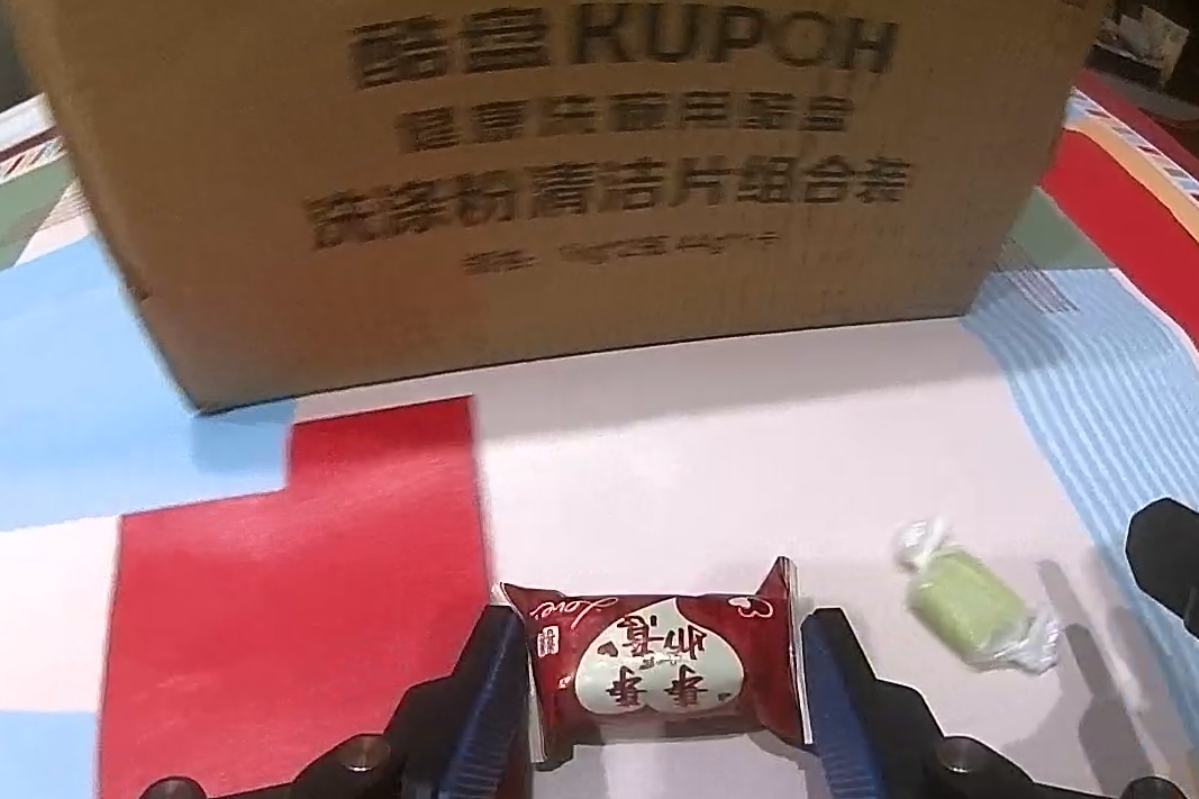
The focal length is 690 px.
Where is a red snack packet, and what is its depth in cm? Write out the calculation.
Pixel: (716, 655)
Edges: (533, 671), (796, 650)
Size in pixels = √((796 − 533)² + (671 − 650)²) = 264 px
Actual size ≈ 4.5 cm
Depth = focal length × actual size ÷ size in pixels = 690 × 4.5 ÷ 264 = 11.8 cm
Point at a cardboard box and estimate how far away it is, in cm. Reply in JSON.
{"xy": [454, 42], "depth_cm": 10.0}
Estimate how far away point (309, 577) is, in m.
0.132
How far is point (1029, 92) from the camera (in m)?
0.131
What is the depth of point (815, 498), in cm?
15.4
